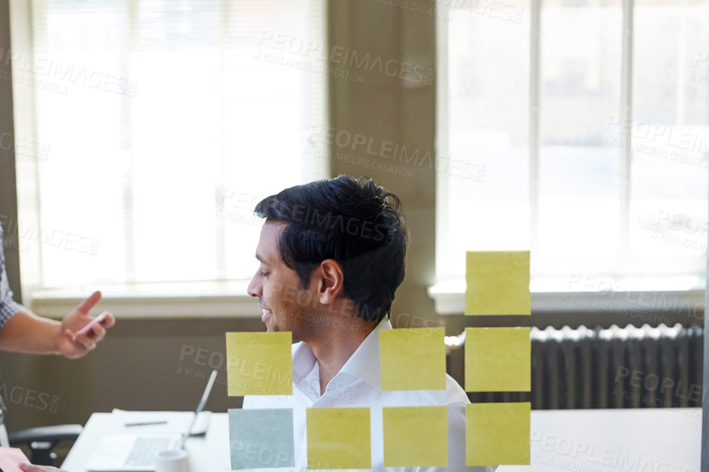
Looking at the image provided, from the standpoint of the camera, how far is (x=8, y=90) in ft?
5.06

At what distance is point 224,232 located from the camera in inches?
62.8

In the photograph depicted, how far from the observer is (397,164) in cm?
156

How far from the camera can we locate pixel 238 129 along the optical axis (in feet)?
5.28

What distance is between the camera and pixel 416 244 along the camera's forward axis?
4.96 feet

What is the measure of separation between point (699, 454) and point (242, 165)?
0.85 m

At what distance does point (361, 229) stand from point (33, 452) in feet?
2.13

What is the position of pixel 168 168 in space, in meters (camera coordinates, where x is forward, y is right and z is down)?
(1.62, -0.32, -0.11)

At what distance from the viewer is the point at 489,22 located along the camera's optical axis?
162 cm

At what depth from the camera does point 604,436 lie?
165 cm

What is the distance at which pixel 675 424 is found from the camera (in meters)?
1.63

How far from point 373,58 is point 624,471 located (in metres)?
0.81

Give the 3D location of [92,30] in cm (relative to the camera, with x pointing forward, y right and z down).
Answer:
(156, -43, -34)

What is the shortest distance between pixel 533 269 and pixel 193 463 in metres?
0.63

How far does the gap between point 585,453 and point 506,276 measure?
0.38 metres

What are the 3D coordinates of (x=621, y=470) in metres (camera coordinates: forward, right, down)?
(1.63, 0.44, 0.39)

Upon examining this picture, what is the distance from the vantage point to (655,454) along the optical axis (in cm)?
166

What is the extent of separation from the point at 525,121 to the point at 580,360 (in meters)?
0.41
